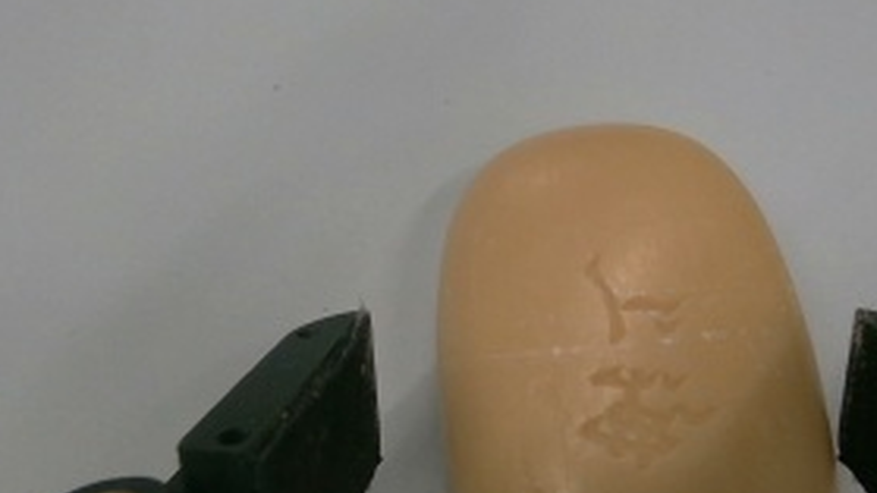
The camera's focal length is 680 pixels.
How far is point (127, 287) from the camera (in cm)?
12.9
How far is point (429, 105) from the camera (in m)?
0.143
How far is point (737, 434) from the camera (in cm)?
9.5
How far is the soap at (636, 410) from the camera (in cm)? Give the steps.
Real size ≈ 5.5 cm
Opposite edges: (444, 429), (820, 393)
Apparent size = √((820 − 444)² + (429 − 393)²) = 378 px
Distance from the camera = focal length × real size ÷ apparent size = 680 × 5.5 ÷ 378 = 9.9 cm
